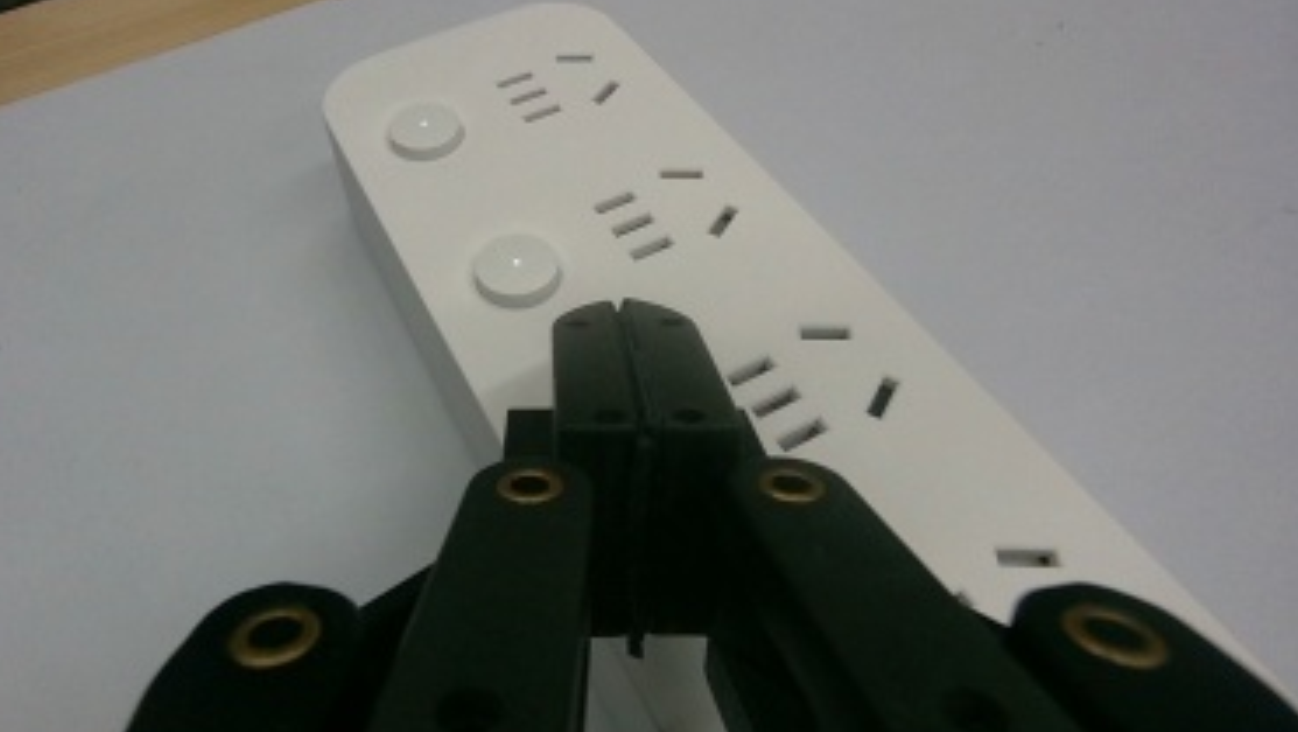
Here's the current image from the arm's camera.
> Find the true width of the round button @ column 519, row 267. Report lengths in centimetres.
1.4 cm
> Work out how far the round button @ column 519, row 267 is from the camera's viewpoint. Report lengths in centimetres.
12.8 cm
